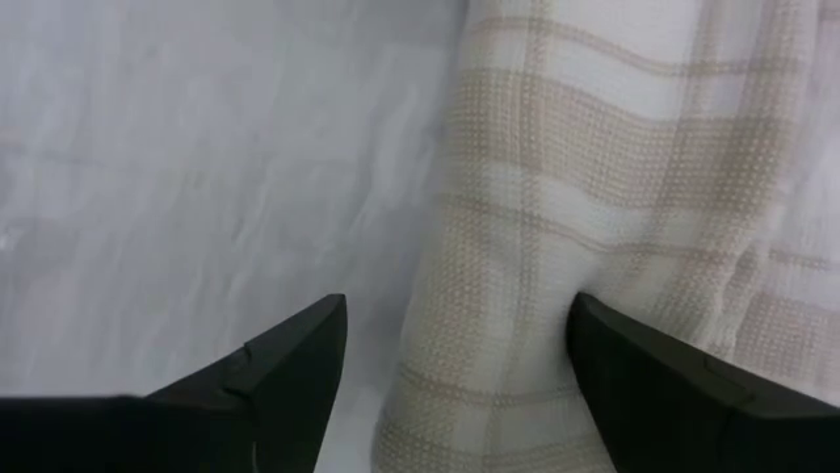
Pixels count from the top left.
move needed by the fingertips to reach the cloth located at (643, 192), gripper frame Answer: right 4.6cm, up 2.8cm, forward 1.1cm
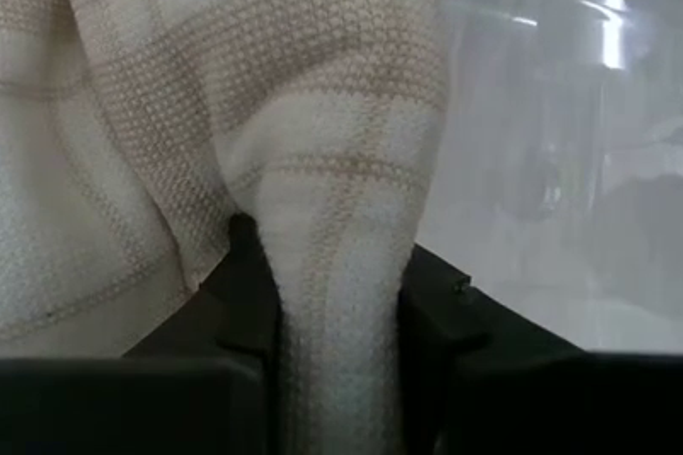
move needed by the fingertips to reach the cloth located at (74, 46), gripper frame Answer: left 5.1cm, up 3.7cm, forward 2.2cm
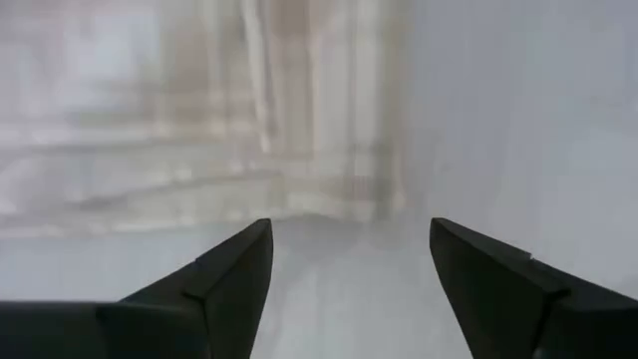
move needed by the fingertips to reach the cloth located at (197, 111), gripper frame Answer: left 7.5cm, up 3.3cm, forward 7.5cm
